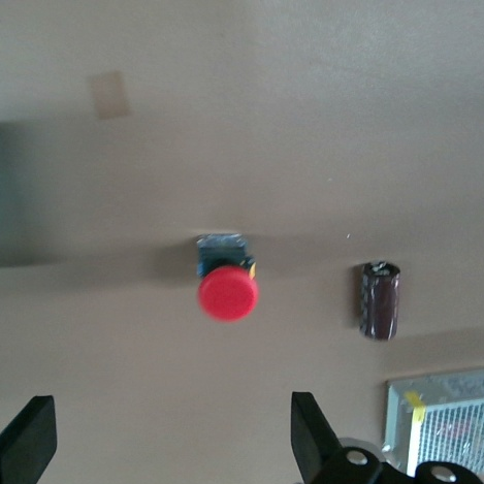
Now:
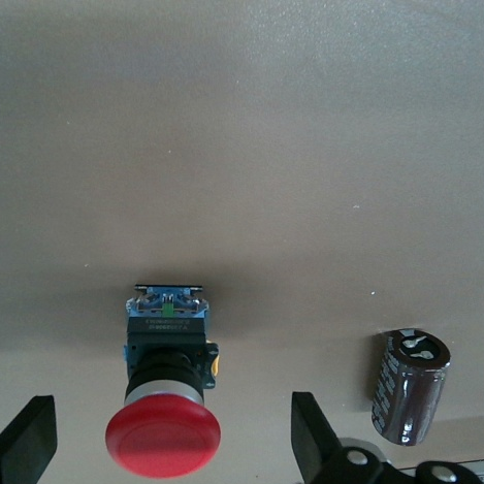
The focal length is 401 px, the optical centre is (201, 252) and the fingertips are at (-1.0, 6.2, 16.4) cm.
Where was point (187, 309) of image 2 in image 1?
[234, 243]
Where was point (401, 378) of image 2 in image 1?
[370, 288]
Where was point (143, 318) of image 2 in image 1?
[208, 247]
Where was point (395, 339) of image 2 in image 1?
[367, 266]
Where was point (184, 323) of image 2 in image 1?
[232, 249]
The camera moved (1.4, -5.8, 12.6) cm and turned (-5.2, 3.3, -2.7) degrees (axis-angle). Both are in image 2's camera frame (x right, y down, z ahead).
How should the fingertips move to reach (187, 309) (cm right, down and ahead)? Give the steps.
Match in image 1: (234, 243)
Lens distortion: small
Corrected for the turn = (234, 243) rotated by (5.2, -3.3, 2.7) degrees = (212, 208)
Parallax in y = 208 − 309 = -101 px
Pixels from centre = 208 − 252 = -44 px
Depth = (focal length × move down − pixels from centre × move ahead) ÷ parallax = (401 × (-5.8) − (-44) × 12.6) ÷ (-101) = (-2325.8 − (-554.4)) ÷ (-101) = -1771.4 ÷ (-101) = 17.5 cm
Right of the camera = (x − centre x) × depth ÷ focal length = (187 − 201) × 17.5 ÷ 401 = -0.6 cm
Down from the camera = (y − centre y) × depth ÷ focal length = (309 − 252) × 17.5 ÷ 401 = 2.5 cm
Offset = (right, down, depth) − fingertips = (-0.6, 2.5, 17.5) − (-1.0, 6.2, 16.4) = (0.4, -3.7, 1.1) cm
Between the fingers? no
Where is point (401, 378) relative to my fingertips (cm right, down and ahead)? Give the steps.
Match in image 1: (370, 288)
Lens distortion: small
Corrected for the turn = (370, 288) rotated by (5.2, -3.3, 2.7) degrees = (342, 258)
Parallax in y = 258 − 378 = -120 px
Pixels from centre = 258 − 252 = 6 px
Depth = (focal length × move down − pixels from centre × move ahead) ÷ parallax = (401 × (-5.8) − 6 × 12.6) ÷ (-120) = (-2325.8 − 75.6) ÷ (-120) = -2401.4 ÷ (-120) = 20.0 cm
Right of the camera ≈ 10.1 cm
Down from the camera ≈ 6.4 cm
Offset = (right, down, depth) − fingertips = (10.1, 6.4, 20.0) − (-1.0, 6.2, 16.4) = (11.1, 0.2, 3.6) cm
Between the fingers? no
